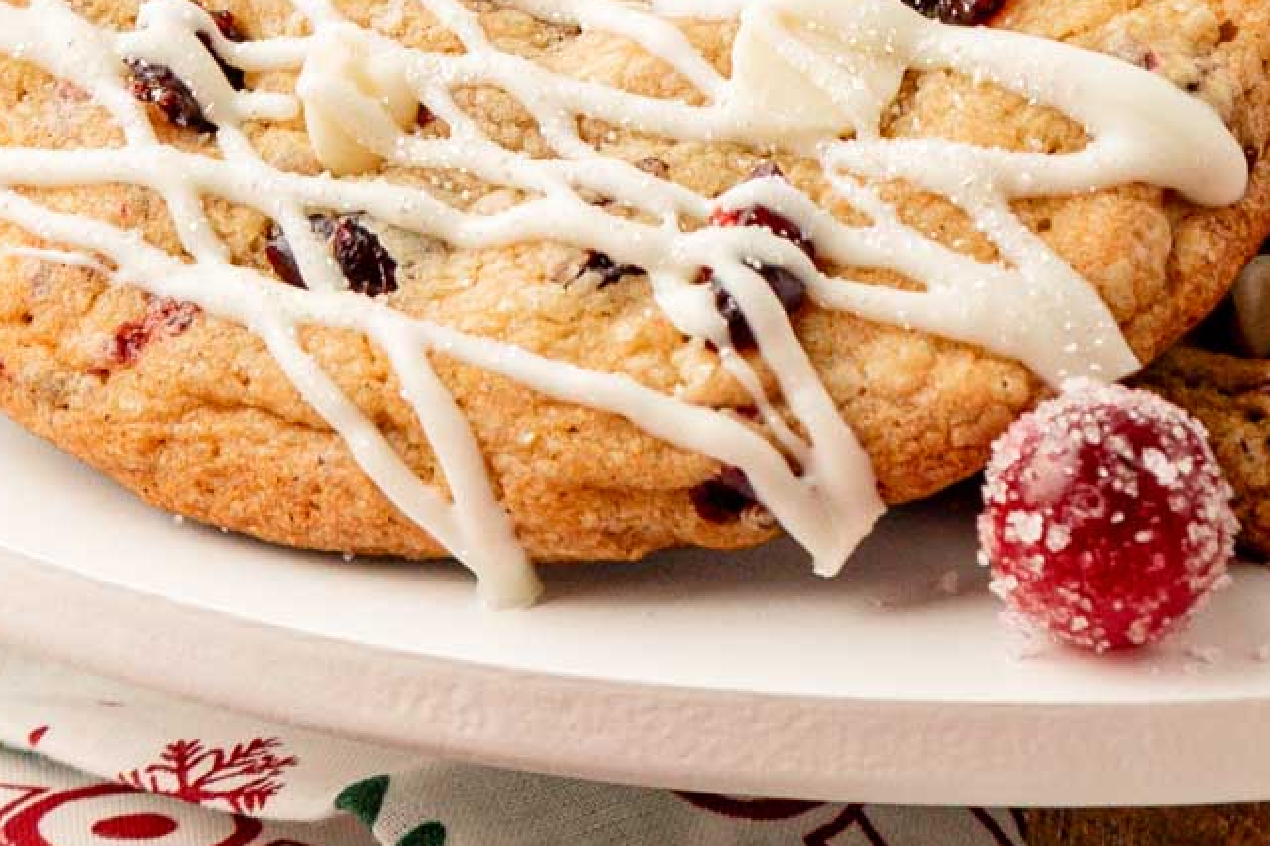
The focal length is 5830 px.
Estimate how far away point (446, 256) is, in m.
0.40
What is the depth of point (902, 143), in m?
0.39
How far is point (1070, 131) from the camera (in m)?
0.39
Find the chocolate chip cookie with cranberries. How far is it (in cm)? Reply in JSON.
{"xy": [627, 0], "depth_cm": 40.3}
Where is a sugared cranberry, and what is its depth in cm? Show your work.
Position in the image: (1108, 518)
Edge pixels: (1082, 387), (1126, 654)
Apparent size = √((1126 - 1082)² + (654 - 387)²) = 271 px
Real size ≈ 1.7 cm
Distance = focal length × real size / apparent size = 5830 × 1.7 / 271 = 36.6 cm
